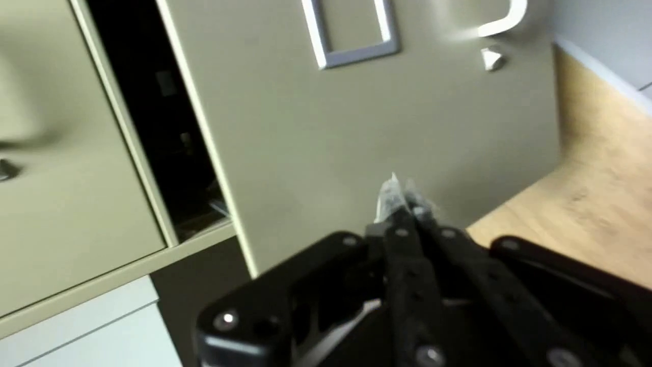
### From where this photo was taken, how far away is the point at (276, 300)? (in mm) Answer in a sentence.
The point at (276, 300) has a depth from the camera of 87mm.

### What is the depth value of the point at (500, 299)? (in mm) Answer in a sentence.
As far as I can tell, the point at (500, 299) is 89mm from the camera.

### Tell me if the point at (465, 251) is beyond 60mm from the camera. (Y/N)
Y

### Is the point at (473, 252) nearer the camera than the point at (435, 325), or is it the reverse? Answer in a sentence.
In this photo, of the point at (473, 252) and the point at (435, 325), the one closer to the camera is the point at (435, 325).

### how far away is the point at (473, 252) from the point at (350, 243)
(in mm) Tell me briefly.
Straight-line distance, the point at (350, 243) to the point at (473, 252): 38mm.

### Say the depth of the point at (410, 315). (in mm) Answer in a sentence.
In camera coordinates, the point at (410, 315) has a depth of 81mm.

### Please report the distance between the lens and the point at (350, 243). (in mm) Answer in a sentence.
The point at (350, 243) has a depth from the camera of 119mm.

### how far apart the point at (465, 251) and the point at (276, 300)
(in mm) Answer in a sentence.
The Euclidean distance from the point at (465, 251) to the point at (276, 300) measures 63mm.

